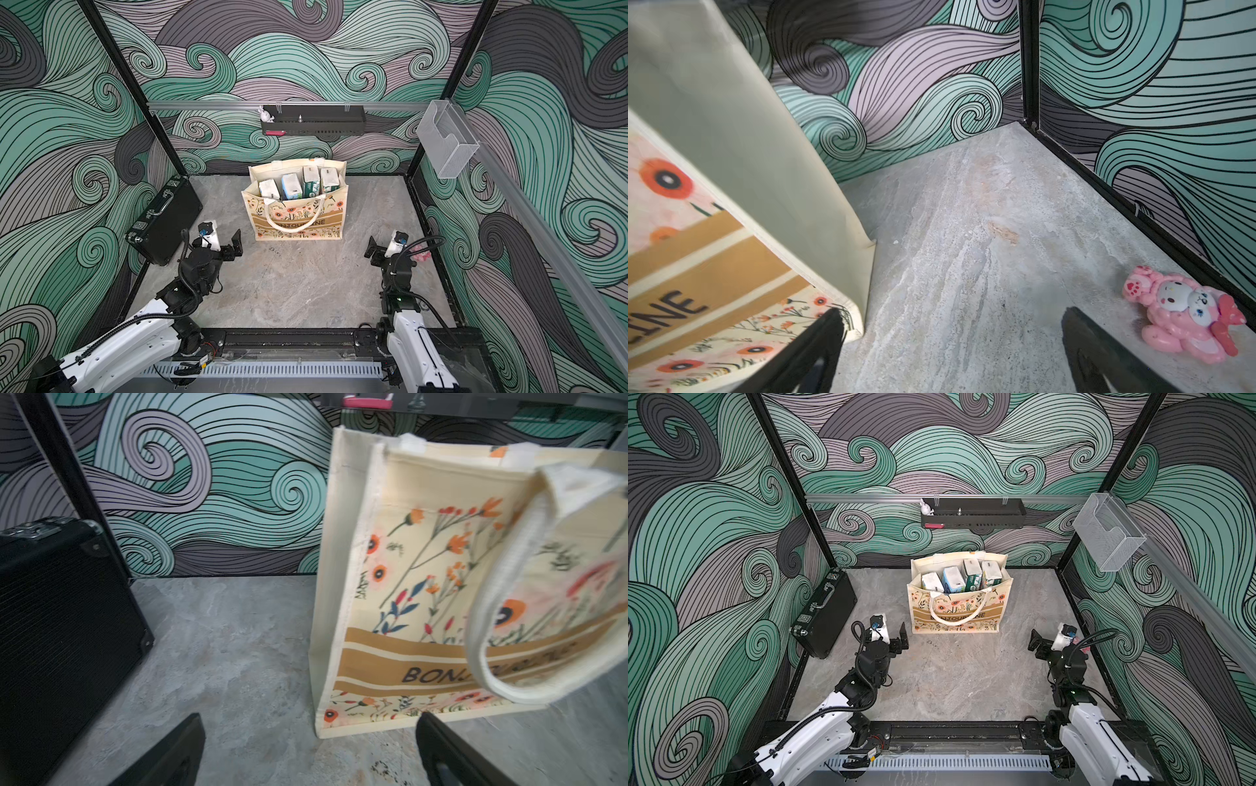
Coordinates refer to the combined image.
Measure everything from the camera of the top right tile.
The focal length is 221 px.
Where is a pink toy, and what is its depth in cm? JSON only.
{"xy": [1186, 317], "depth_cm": 17.3}
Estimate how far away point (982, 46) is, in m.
0.493
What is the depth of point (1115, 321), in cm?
21.0
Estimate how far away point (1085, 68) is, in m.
0.368
